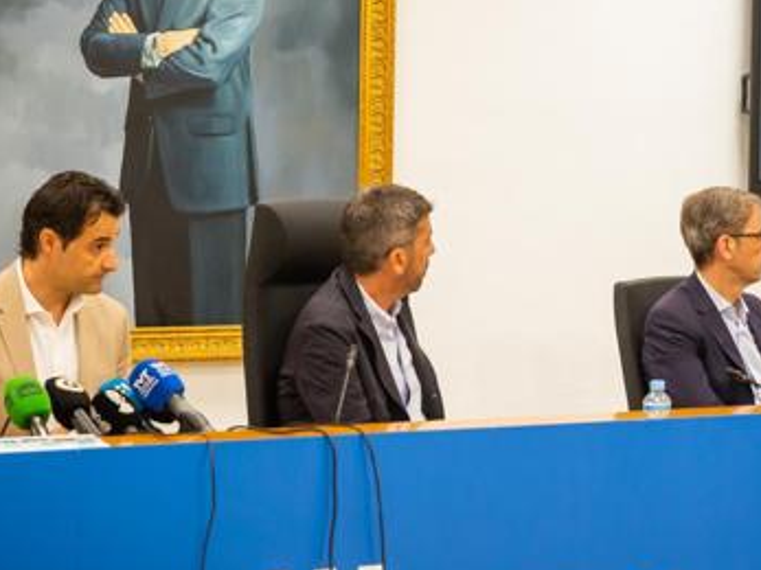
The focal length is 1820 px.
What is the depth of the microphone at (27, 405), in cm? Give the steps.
Edges: (28, 375), (28, 432)
True span across the line of sight ≈ 8.9 cm
Span in pixels = 432 − 375 = 57 px
Distance from the camera = focal length × true span / span in pixels = 1820 × 8.9 / 57 = 284.2 cm
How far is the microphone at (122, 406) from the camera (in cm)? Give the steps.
Edges: (110, 379), (134, 432)
True span across the line of sight ≈ 9.3 cm
Span in pixels = √((134 − 110)² + (432 − 379)²) = 58 px
Distance from the camera = focal length × true span / span in pixels = 1820 × 9.3 / 58 = 291.8 cm
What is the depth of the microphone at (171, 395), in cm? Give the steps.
Edges: (145, 358), (190, 432)
True span across the line of sight ≈ 13.9 cm
Span in pixels = √((190 − 145)² + (432 − 358)²) = 87 px
Distance from the camera = focal length × true span / span in pixels = 1820 × 13.9 / 87 = 290.8 cm
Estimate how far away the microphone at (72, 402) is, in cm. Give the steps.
Edges: (60, 376), (81, 434)
True span across the line of sight ≈ 9.9 cm
Span in pixels = √((81 − 60)² + (434 − 376)²) = 62 px
Distance from the camera = focal length × true span / span in pixels = 1820 × 9.9 / 62 = 290.6 cm
